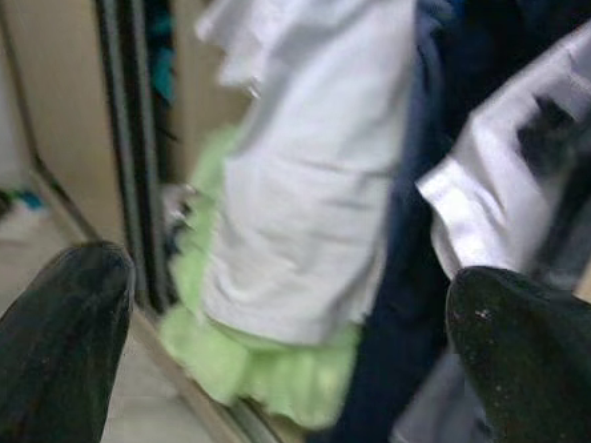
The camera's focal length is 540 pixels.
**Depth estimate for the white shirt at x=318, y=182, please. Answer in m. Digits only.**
0.662

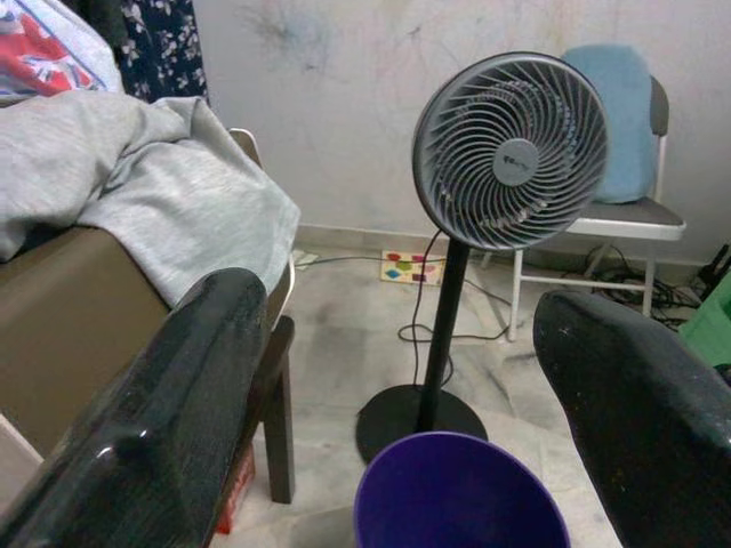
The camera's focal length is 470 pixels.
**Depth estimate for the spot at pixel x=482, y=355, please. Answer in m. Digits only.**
1.303

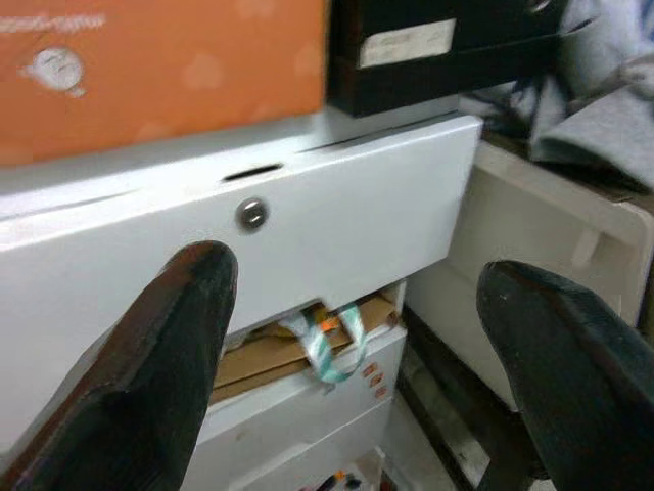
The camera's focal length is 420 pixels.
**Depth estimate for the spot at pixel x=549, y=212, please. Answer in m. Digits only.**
0.321

